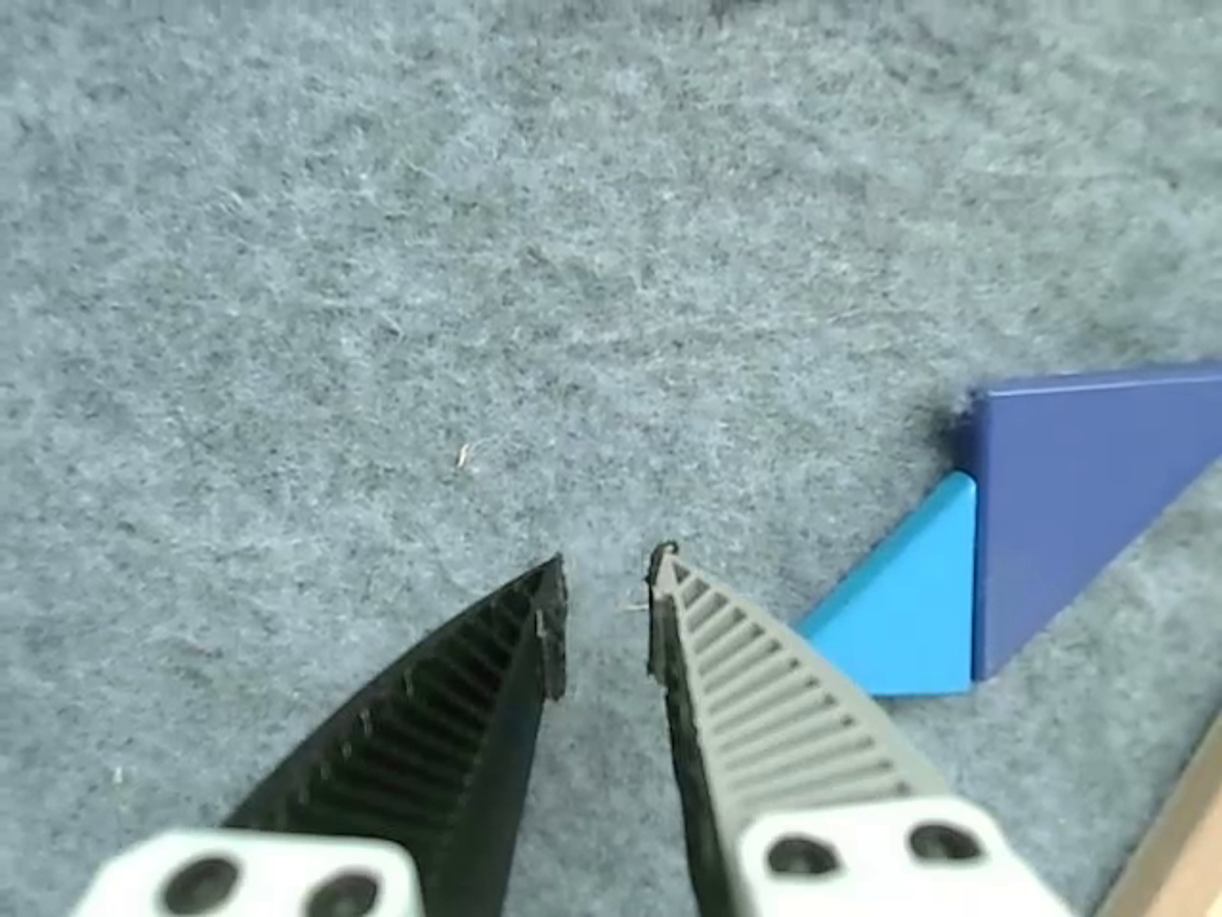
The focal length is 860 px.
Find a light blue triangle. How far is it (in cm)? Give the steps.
Pixel: (898, 612)
Opposite edges: (877, 547), (971, 642)
Span in pixels = sqrt((971 - 877)**2 + (642 - 547)**2) = 134 px
True span ~ 2.0 cm
Distance from the camera = focal length * true span / span in pixels = 860 * 2.0 / 134 = 12.8 cm
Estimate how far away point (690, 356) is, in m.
0.134
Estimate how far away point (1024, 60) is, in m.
0.125
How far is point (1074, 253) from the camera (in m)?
0.130
